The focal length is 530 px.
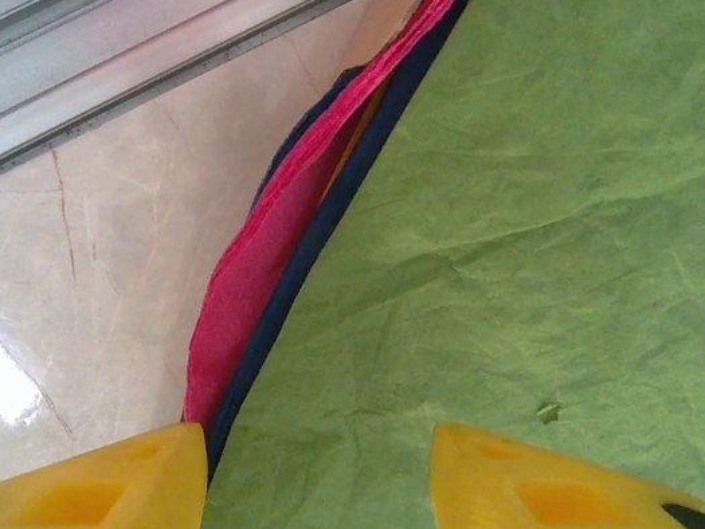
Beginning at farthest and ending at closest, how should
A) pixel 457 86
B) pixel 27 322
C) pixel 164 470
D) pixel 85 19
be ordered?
pixel 85 19 > pixel 27 322 > pixel 457 86 > pixel 164 470

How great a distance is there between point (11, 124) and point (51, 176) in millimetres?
24

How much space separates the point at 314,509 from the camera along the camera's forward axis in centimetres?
10.8

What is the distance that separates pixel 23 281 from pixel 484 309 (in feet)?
0.381

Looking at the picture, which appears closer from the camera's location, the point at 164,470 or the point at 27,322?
the point at 164,470

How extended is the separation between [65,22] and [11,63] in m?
0.021

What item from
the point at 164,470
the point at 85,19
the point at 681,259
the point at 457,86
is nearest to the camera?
the point at 164,470

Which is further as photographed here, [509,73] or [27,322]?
[27,322]

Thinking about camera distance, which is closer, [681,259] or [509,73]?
[509,73]

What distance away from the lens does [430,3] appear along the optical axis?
86mm

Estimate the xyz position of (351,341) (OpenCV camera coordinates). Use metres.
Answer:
(0.000, 0.015, 0.103)

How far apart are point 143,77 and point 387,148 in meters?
0.087

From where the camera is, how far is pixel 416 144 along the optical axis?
0.094 meters

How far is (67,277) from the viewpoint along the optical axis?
136 millimetres

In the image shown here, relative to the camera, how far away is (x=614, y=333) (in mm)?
115

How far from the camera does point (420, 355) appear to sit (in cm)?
10.6

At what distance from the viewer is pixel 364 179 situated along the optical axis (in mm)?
96

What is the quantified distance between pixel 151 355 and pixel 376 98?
3.85 inches

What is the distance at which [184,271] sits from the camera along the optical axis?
14.4 centimetres

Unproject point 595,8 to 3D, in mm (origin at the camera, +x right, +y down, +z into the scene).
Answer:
(43, -46, 96)

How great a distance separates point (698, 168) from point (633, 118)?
2.0 cm

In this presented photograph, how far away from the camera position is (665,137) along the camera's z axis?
0.348 ft

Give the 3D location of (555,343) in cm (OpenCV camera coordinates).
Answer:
(4.2, 1.6, 11.2)
